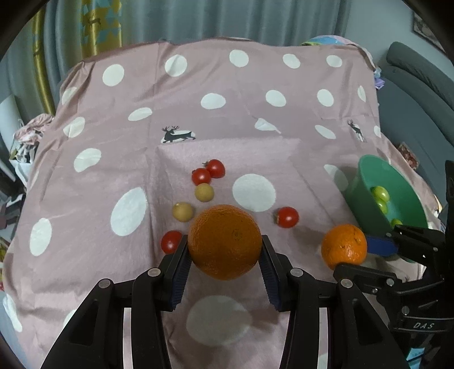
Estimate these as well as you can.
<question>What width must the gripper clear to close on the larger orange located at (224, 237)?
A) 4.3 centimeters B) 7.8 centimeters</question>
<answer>A</answer>
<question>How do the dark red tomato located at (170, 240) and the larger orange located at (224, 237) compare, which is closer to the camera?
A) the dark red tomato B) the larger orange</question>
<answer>B</answer>
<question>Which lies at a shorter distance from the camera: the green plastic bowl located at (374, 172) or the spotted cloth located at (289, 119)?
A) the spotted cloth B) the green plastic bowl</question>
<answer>B</answer>
